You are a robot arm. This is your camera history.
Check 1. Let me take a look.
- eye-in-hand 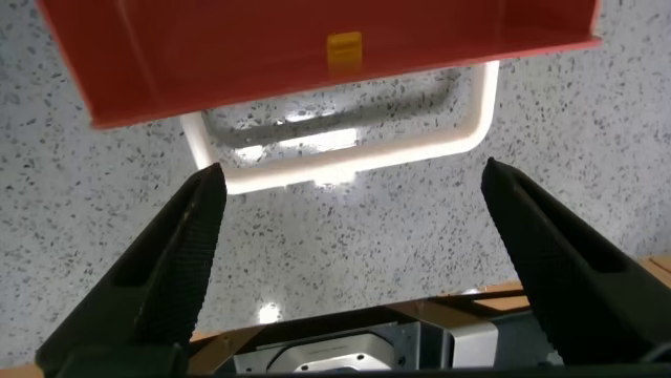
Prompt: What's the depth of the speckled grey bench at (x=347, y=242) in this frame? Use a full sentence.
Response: The speckled grey bench at (x=347, y=242) lies at roughly 24.3 cm from the camera.

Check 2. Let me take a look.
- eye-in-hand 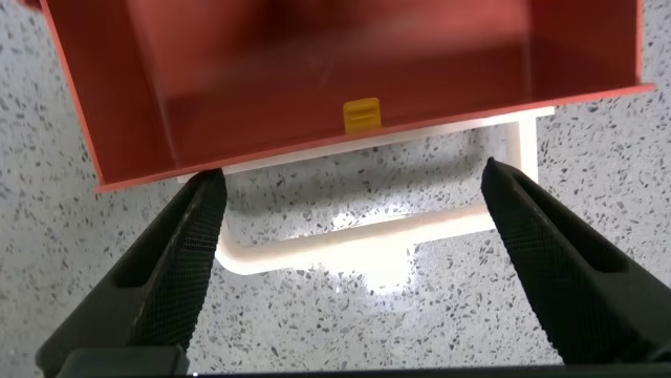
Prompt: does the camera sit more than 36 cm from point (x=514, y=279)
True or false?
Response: False

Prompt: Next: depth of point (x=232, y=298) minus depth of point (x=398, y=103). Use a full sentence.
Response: From the camera, point (x=232, y=298) is more distant than point (x=398, y=103) by 4.1 cm.

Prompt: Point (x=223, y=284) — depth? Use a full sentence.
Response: The range from the camera to point (x=223, y=284) is 19.8 cm.

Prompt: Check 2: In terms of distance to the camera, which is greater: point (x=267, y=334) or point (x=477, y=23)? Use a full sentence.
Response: In terms of distance to the camera, between point (x=267, y=334) and point (x=477, y=23) the larger belongs to point (x=267, y=334).

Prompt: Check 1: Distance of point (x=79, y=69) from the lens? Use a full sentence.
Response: The z-distance from the camera to point (x=79, y=69) is 11.2 cm.

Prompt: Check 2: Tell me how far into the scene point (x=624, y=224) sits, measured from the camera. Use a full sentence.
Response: The depth of point (x=624, y=224) is 20.0 cm.

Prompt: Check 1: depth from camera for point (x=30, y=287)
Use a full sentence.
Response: The camera is separated from point (x=30, y=287) by 21.7 cm.

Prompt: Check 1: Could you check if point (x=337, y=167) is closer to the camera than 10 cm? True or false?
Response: False

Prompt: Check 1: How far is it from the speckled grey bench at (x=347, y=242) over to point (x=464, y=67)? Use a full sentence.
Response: The distance of the speckled grey bench at (x=347, y=242) from point (x=464, y=67) is about 13.5 cm.

